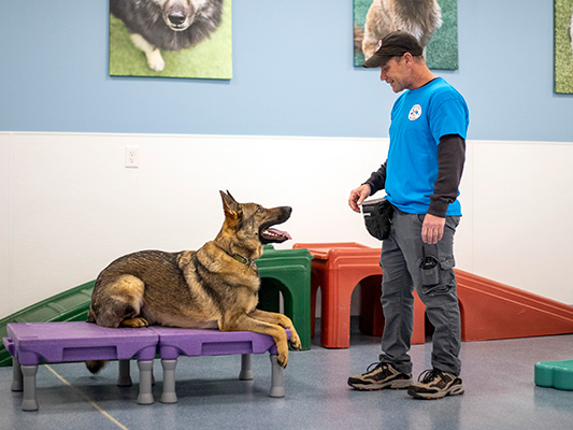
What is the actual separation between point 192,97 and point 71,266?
1.36 metres

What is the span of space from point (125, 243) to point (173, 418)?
2115 millimetres

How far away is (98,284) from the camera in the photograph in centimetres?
337

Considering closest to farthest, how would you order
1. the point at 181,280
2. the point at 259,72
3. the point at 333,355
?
1. the point at 181,280
2. the point at 333,355
3. the point at 259,72

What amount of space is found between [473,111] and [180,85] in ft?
7.24

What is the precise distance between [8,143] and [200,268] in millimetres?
1944

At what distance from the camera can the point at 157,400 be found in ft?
10.4

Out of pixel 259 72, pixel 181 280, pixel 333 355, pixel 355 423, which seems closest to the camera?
pixel 355 423

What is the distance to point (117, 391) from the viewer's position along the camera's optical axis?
131 inches

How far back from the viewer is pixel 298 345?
324 centimetres

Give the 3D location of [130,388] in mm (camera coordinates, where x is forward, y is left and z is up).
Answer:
(3399, 720, -802)

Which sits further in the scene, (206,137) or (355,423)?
(206,137)

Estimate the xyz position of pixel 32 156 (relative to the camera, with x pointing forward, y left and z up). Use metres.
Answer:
(4.64, 1.60, 0.37)

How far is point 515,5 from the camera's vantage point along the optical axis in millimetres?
5610

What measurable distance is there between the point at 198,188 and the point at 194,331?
6.20ft

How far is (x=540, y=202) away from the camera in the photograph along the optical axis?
5.71 m

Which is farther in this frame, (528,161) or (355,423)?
(528,161)

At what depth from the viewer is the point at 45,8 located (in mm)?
4665

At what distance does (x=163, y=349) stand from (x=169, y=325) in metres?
0.23

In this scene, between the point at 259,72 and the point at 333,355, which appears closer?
the point at 333,355

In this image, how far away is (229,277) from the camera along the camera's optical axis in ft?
10.8

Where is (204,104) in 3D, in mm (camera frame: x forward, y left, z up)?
(4956, 551, 743)

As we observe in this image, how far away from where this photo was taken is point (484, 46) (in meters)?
5.53
